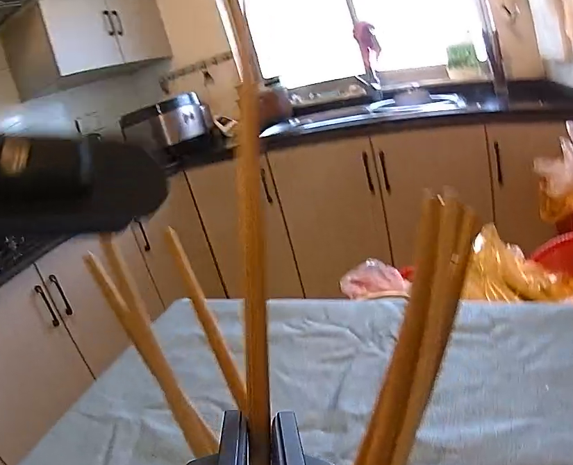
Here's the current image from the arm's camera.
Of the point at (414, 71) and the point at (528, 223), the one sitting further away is the point at (414, 71).
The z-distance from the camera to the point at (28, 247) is 99 centimeters.
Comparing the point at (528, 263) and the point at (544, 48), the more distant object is the point at (544, 48).
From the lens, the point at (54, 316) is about 102 centimeters away.
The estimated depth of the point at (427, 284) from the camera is 13 centimeters.
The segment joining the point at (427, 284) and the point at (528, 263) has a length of 72 centimeters.
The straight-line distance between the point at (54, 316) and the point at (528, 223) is 143 centimeters.
